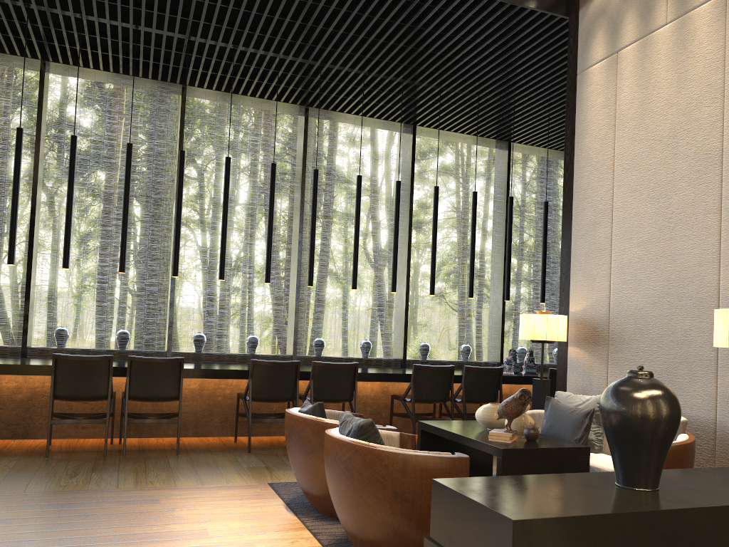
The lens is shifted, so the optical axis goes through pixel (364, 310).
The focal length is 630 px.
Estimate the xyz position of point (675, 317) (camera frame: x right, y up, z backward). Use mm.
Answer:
(2099, -44, -4256)

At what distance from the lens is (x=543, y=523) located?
2.05 m

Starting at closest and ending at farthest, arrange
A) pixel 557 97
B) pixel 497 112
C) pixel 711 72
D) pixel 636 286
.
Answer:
pixel 711 72
pixel 636 286
pixel 557 97
pixel 497 112

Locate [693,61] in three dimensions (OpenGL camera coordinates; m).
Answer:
(2.21, 1.67, -4.24)

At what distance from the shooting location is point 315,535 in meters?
3.37

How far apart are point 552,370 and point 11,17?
6.52m

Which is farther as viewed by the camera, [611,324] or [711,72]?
[611,324]

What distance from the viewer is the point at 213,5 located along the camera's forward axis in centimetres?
603

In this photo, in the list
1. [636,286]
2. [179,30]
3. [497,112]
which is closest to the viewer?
[636,286]

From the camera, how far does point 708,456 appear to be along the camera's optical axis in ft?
13.0

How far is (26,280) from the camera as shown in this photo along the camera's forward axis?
22.4ft

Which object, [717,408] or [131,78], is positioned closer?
[717,408]

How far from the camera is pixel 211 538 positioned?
327cm

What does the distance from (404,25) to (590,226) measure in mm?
2536

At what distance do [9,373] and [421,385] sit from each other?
3.73m

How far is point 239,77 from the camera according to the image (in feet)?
23.9

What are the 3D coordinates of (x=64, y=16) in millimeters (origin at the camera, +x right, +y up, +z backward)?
(-3034, 2979, -6372)

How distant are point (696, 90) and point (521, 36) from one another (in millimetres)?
2134

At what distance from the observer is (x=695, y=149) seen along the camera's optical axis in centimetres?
418

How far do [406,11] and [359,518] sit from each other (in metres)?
4.44

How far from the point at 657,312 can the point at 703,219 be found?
0.70 meters

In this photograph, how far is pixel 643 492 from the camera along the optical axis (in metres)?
2.47

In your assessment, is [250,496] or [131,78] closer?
[250,496]
